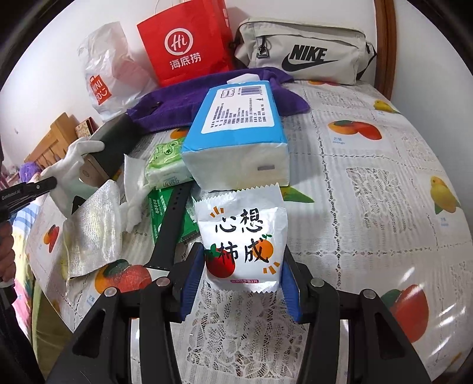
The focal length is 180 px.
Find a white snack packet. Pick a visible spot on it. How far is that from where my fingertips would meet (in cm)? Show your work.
Where the fingertips would meet: at (242, 251), depth ≈ 12.9 cm
White snack packet: at (242, 236), depth ≈ 10.3 cm
Ahead = object depth − fingertip depth = 10.3 − 12.9 = -2.6 cm
Right of the fingertips ≈ 0.0 cm
Down from the fingertips ≈ -1.6 cm
Total distance = √(ahead² + right² + down²) = √((-2.6)² + 0.0² + (-1.6)²) = 3.1 cm
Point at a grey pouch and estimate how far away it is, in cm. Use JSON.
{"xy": [304, 50], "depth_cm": 29.7}
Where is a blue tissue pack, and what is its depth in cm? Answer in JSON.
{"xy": [236, 133], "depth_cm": 14.1}
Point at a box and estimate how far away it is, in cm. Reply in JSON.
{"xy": [113, 145], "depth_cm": 23.4}
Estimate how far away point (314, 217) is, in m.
0.145
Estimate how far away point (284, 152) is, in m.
0.137
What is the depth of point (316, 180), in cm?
16.9
